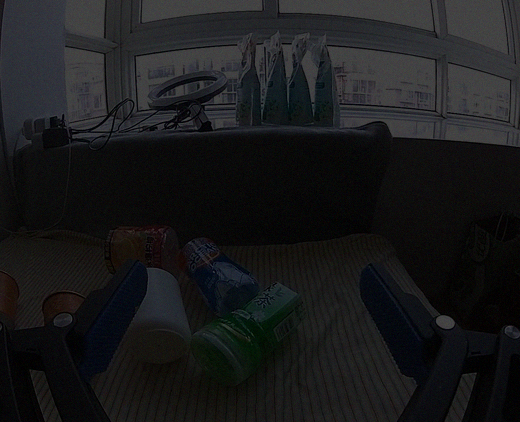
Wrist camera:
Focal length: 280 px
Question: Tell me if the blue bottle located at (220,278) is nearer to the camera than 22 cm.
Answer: No.

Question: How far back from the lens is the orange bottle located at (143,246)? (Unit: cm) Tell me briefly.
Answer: Estimated at 34.6 cm.

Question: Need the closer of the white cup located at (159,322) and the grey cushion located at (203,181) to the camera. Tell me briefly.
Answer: Looks like the white cup.

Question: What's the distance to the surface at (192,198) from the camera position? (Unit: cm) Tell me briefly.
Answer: Looks like 48.8 cm.

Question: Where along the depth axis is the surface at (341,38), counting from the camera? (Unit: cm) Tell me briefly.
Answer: It's roughly 100.5 cm from the lens.

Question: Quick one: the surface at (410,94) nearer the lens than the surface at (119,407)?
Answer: No.

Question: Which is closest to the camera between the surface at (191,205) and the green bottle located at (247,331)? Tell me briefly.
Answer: the green bottle located at (247,331)

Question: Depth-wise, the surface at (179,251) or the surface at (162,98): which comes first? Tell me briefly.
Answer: The surface at (179,251).

